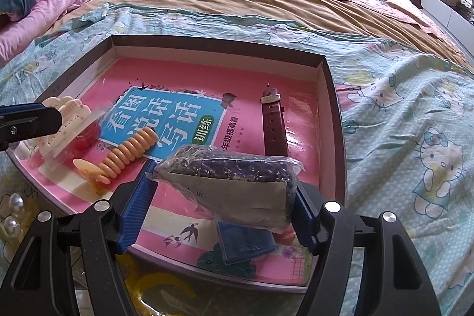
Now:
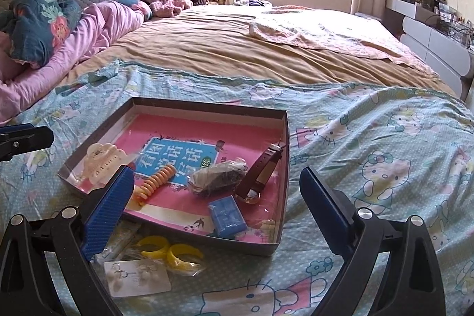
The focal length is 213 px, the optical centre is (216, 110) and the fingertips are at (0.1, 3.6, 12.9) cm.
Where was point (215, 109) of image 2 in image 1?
[221, 48]
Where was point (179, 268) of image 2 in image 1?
out of view
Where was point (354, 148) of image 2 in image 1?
[410, 120]
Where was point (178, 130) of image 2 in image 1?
[168, 77]
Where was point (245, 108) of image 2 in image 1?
[264, 48]
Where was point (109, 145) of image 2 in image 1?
[68, 99]
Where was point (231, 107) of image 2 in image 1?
[244, 45]
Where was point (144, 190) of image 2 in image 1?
[105, 169]
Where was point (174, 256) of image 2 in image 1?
[143, 300]
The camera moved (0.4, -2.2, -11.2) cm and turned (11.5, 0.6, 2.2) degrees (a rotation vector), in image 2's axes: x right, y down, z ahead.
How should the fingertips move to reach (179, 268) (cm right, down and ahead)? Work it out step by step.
Same point in image 1: out of view, so can't triangulate
Depth by eye ≈ 15.2 cm
Right of the camera ≈ -3.4 cm
Down from the camera ≈ 14.3 cm
Offset = (right, down, depth) - fingertips = (-3.4, 14.3, 15.2) - (0.1, 3.6, 12.9) = (-3.5, 10.7, 2.3) cm
Would the fingertips close on that exact spot? no
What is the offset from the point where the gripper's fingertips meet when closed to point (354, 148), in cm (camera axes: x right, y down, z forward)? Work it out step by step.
Same point in image 1: (410, 120)
Lens distortion: too large to triangulate
Depth by eye ≈ 27.6 cm
Right of the camera ≈ 21.3 cm
Down from the camera ≈ 5.8 cm
Offset = (right, down, depth) - fingertips = (21.3, 5.8, 27.6) - (0.1, 3.6, 12.9) = (21.2, 2.2, 14.7) cm
Would the fingertips close on that exact spot? no
